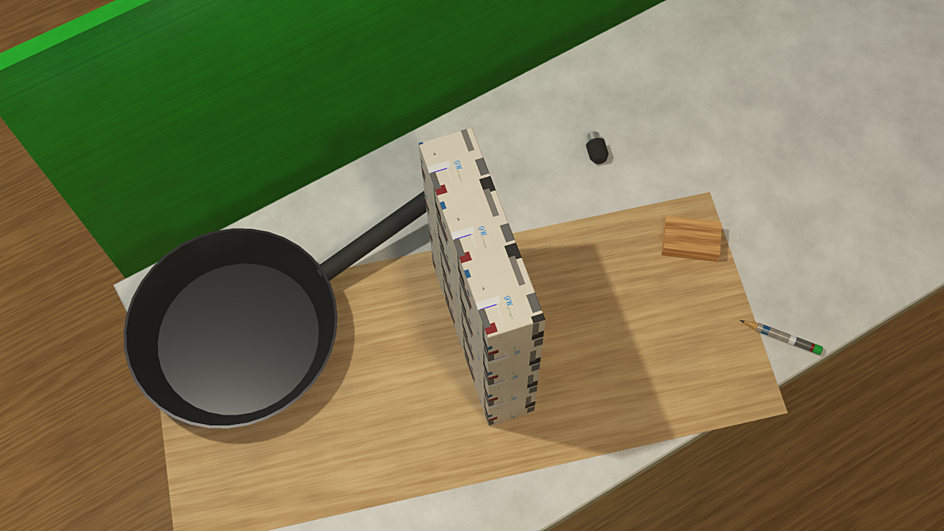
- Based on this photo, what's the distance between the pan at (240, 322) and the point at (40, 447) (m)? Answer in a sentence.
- The pan at (240, 322) and the point at (40, 447) sit about 1.01 m from each other.
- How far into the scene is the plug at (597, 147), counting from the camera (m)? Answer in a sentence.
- Relative to the camera, the plug at (597, 147) sits at a depth of 1.34 m.
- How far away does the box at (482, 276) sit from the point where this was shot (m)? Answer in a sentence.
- The depth at the box at (482, 276) is 0.99 m.
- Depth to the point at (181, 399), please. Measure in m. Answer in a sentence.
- The distance between the lens and the point at (181, 399) is 1.24 m.
